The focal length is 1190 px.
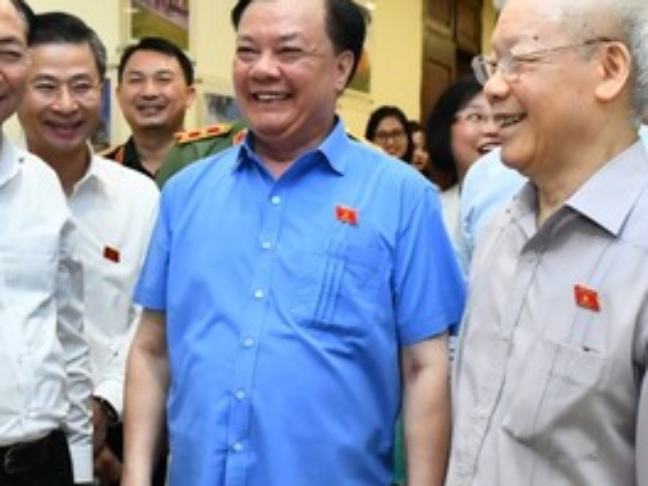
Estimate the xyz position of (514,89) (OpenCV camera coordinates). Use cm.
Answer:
(24, -20, 154)

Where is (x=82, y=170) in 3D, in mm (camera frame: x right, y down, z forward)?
(-585, -173, 2886)

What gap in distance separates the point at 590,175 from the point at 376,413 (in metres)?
0.65

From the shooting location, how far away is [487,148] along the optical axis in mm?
3098

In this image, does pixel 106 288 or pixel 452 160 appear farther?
pixel 452 160

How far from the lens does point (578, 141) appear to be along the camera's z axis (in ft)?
5.03

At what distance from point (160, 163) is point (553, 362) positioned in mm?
2346

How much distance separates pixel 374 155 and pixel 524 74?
63 centimetres

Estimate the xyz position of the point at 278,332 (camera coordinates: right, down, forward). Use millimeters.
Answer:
(-76, 151, 1975)

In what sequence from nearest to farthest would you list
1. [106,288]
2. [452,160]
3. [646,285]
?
[646,285], [106,288], [452,160]

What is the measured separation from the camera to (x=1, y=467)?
6.88 feet

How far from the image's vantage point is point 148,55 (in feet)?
11.5

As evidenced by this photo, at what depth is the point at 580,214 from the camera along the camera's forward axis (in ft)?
4.90

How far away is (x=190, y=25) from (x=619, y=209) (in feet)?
13.8

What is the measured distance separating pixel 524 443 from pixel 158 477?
1613 millimetres

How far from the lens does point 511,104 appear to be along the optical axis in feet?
5.08

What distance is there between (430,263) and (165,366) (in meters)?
0.56

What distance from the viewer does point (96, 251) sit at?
2.87 meters

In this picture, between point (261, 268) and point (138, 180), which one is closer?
point (261, 268)

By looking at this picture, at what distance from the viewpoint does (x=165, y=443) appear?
2.74 meters

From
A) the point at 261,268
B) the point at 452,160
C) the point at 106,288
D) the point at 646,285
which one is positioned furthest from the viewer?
the point at 452,160

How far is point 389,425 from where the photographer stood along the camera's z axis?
2.03 metres
